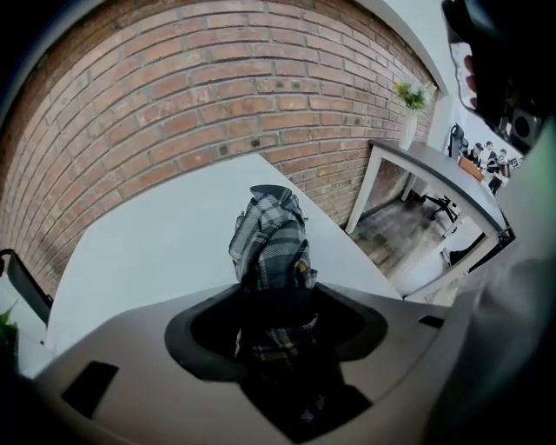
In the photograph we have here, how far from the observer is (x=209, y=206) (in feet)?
0.894

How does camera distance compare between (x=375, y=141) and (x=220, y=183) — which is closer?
(x=220, y=183)

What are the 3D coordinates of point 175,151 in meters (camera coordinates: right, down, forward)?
(-0.329, -0.229, 0.333)

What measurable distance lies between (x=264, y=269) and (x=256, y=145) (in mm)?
471

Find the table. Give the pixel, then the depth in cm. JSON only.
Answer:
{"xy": [156, 234], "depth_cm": 22.2}

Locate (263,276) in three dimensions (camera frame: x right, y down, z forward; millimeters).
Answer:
(-9, 37, 86)

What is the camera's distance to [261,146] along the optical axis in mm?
444

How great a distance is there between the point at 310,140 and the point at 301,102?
155 mm

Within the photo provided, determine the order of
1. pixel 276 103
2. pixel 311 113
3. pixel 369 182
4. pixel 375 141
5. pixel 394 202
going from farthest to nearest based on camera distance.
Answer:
pixel 394 202, pixel 369 182, pixel 375 141, pixel 311 113, pixel 276 103

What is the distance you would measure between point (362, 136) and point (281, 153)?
0.485m

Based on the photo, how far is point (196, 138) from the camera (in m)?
0.338

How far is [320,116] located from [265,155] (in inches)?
11.05

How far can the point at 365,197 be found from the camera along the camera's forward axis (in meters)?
0.772

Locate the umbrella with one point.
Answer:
[271,234]

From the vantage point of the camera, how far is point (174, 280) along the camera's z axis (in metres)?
0.164

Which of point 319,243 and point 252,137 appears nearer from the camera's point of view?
point 319,243

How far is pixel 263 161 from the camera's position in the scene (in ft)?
1.337

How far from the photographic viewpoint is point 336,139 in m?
0.532

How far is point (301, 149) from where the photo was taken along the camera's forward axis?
0.510m
